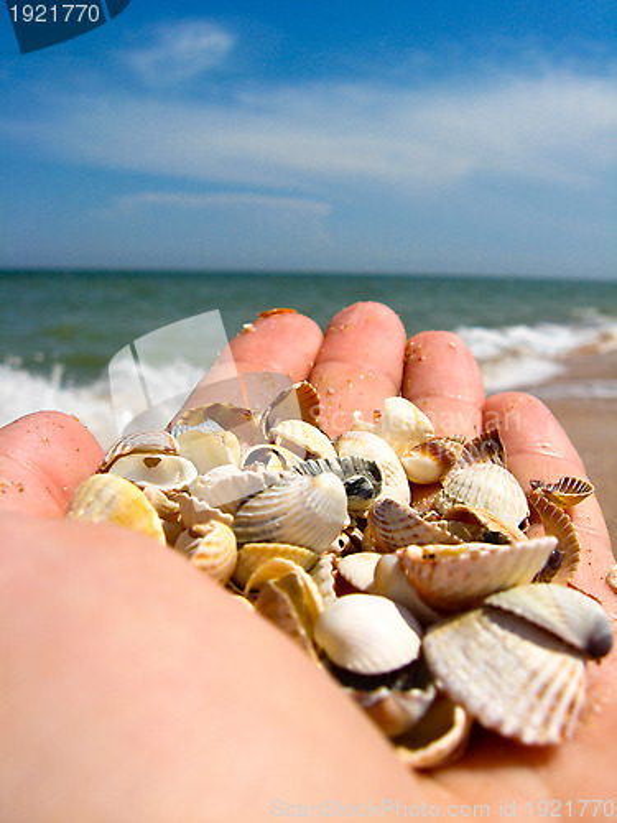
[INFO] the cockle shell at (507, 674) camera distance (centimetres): 14
